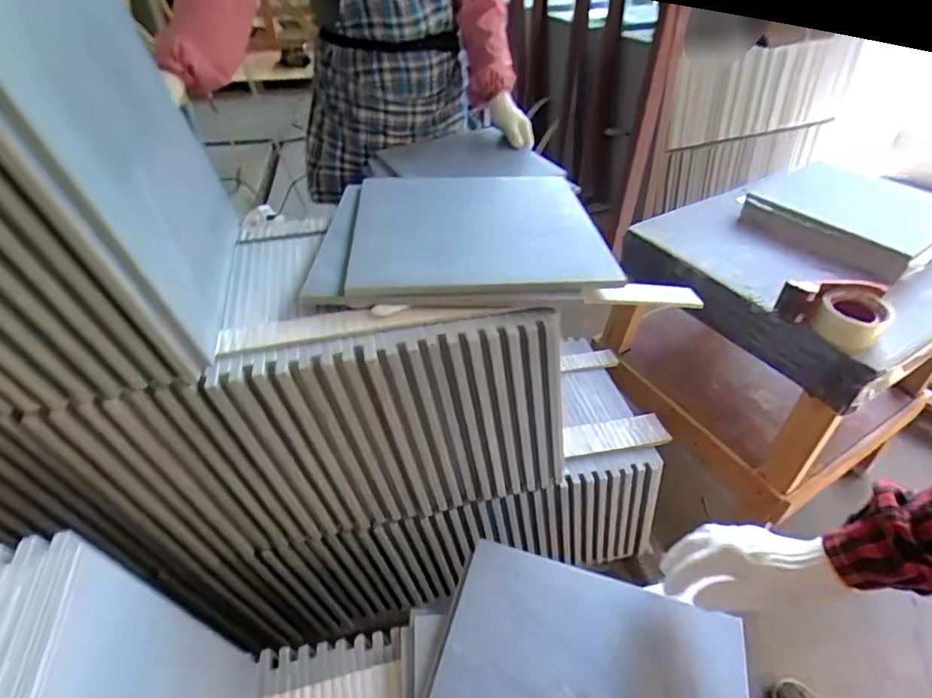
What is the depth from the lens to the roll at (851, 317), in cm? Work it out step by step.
Edges: (820, 297), (879, 337)
Real span parallel to the image plane ≈ 10.9 cm
Span in pixels = √((879 − 820)² + (337 − 297)²) = 71 px
Focal length ≈ 520 px
Distance from the camera = focal length × real span ÷ span in pixels = 520 × 10.9 ÷ 71 = 79.8 cm
